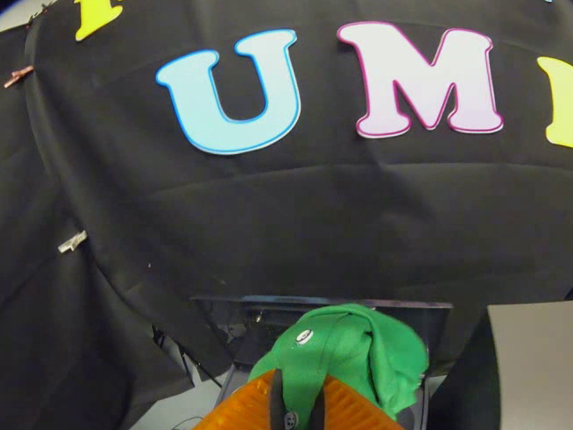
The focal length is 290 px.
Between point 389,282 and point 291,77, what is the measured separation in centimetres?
67.4

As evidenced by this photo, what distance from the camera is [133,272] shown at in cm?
92.3

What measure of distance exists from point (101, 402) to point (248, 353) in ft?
3.27

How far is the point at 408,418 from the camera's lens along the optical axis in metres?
0.31

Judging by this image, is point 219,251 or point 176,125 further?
point 219,251

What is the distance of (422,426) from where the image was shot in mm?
288

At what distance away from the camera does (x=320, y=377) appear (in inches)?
4.60

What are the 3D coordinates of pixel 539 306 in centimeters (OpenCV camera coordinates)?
(30.7, 11.1, 23.2)

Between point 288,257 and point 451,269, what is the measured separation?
1.564ft

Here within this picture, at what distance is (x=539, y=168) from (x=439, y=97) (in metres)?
0.35

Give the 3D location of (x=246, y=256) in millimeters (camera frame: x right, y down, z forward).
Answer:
(-116, 133, 817)

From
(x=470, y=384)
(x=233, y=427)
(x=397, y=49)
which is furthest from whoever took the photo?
(x=397, y=49)

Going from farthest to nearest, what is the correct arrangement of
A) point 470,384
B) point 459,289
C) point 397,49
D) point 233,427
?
point 459,289
point 397,49
point 470,384
point 233,427

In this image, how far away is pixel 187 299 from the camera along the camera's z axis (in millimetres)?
958

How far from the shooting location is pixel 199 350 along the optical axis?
1.12 meters

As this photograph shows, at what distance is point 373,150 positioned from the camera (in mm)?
619

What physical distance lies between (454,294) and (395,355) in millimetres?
799

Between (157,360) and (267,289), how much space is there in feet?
2.46

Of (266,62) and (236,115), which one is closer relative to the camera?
(266,62)

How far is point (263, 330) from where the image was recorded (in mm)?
411

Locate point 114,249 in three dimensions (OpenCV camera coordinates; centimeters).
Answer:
(-59.7, 11.5, 87.3)

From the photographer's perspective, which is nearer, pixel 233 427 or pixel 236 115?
pixel 233 427

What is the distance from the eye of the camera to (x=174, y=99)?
617 millimetres
